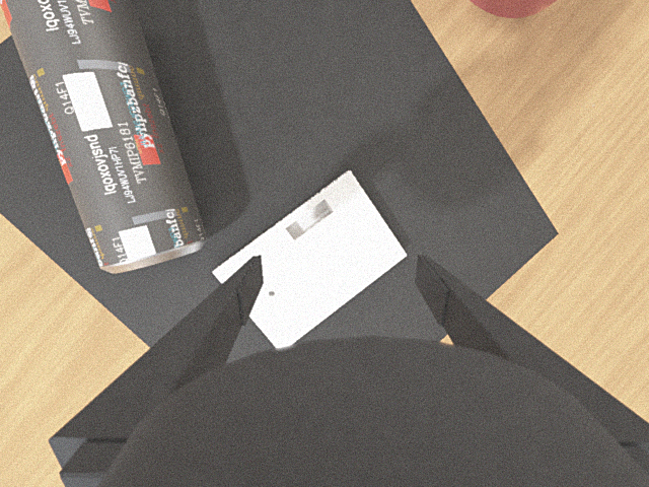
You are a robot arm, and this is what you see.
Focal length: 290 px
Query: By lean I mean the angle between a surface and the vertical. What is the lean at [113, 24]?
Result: 40 deg.
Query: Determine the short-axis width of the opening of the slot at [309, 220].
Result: 1.0 cm.
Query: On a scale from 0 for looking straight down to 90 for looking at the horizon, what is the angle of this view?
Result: 12 deg.
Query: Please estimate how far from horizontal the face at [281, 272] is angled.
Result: 0 deg.
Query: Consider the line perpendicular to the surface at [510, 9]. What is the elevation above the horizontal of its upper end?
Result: 0 deg.
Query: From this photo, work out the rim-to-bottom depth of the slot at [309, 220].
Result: 1.0 cm.
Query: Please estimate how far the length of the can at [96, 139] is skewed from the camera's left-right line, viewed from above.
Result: 76 deg.
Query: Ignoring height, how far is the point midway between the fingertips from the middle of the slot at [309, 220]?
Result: 2.4 cm.
